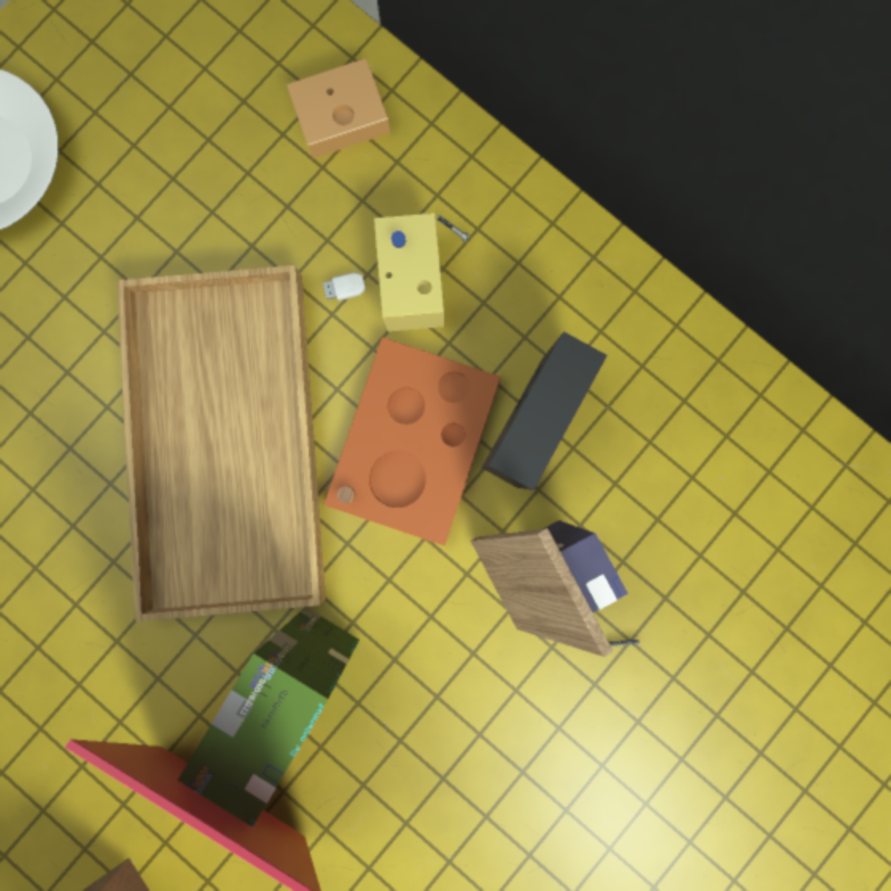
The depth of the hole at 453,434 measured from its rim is 1.0cm.
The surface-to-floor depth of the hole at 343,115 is 0.7cm.
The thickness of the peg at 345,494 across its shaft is 1.4cm.
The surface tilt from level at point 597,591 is 0°.
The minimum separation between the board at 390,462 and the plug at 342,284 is 4.4cm.
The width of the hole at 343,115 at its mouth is 1.8cm.
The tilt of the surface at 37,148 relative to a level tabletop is 25°.
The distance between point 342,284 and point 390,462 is 15.8cm.
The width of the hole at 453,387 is 2.6cm.
